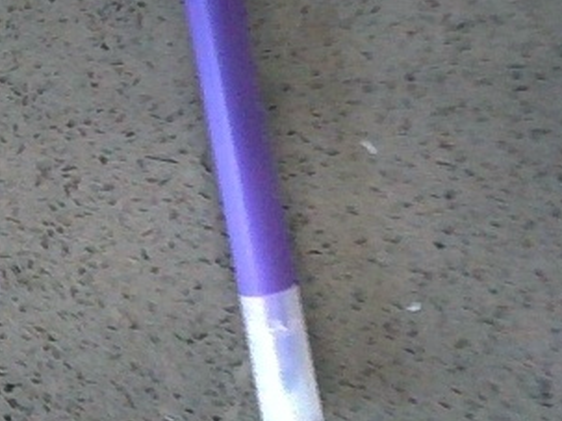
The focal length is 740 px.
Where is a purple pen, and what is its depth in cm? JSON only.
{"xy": [243, 162], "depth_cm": 18.6}
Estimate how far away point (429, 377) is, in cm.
19.2
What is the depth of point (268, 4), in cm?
20.2
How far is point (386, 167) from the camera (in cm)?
19.8
